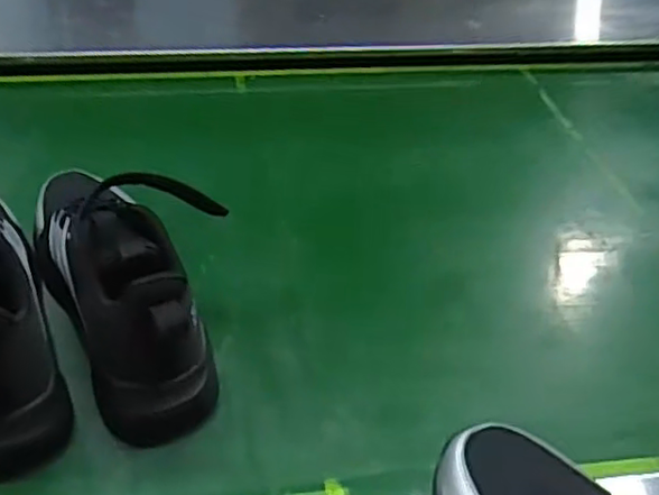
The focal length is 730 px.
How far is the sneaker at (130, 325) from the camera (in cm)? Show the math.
Edge pixels: (133, 171), (133, 446)
Real size across the view ≈ 19.2 cm
Size in the image = 446 - 171 = 275 px
Distance = focal length * real size / size in the image = 730 * 19.2 / 275 = 51.0 cm
